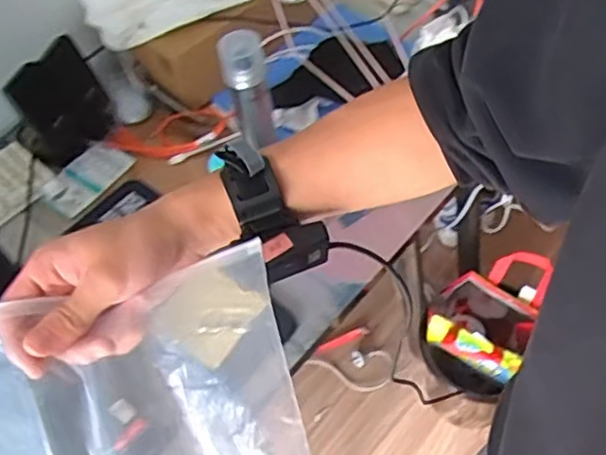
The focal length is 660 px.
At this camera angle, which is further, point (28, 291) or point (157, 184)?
point (157, 184)

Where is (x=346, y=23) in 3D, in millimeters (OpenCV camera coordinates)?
(74, -345, 1119)

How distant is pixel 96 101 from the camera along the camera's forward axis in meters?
1.066

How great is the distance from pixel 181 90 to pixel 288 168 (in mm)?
651

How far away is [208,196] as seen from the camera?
1.524ft

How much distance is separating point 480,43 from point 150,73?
0.792m

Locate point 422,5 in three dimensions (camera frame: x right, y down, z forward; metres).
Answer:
(0.208, -0.387, 1.143)

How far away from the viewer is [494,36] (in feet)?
1.313

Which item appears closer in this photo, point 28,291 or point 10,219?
point 28,291

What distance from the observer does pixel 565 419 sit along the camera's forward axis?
41.0 cm

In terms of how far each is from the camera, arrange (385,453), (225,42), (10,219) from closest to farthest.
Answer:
1. (225,42)
2. (10,219)
3. (385,453)

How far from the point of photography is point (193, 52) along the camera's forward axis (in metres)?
1.033

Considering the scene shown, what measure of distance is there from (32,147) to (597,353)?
3.191 feet

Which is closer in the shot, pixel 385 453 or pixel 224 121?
pixel 224 121

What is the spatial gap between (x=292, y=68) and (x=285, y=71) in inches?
0.65

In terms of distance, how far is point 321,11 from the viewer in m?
1.166

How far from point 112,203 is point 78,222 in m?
0.055

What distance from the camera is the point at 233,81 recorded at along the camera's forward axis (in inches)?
33.32

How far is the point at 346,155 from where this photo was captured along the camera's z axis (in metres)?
0.475

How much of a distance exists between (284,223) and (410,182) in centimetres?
10.0

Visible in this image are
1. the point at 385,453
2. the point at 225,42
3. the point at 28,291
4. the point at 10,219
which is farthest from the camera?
the point at 385,453

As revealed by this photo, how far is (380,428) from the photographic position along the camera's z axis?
152.4 centimetres

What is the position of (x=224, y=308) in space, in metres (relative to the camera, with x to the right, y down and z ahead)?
(-0.102, 0.107, 0.891)
